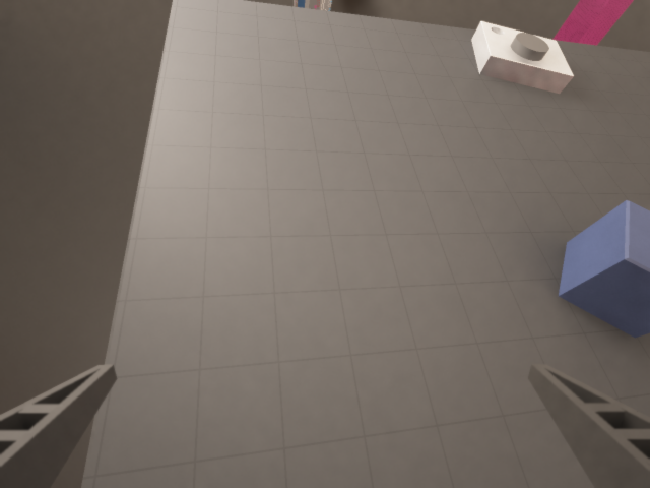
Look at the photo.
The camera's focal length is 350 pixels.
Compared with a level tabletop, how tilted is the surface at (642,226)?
0°
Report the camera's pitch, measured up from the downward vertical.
34°
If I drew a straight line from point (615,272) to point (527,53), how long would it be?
0.255 m
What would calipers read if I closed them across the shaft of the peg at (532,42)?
0.034 m
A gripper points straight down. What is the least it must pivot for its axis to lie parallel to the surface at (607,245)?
0°
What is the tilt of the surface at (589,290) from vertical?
0°
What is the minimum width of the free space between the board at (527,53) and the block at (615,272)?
0.197 m
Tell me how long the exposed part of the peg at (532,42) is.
0.009 m
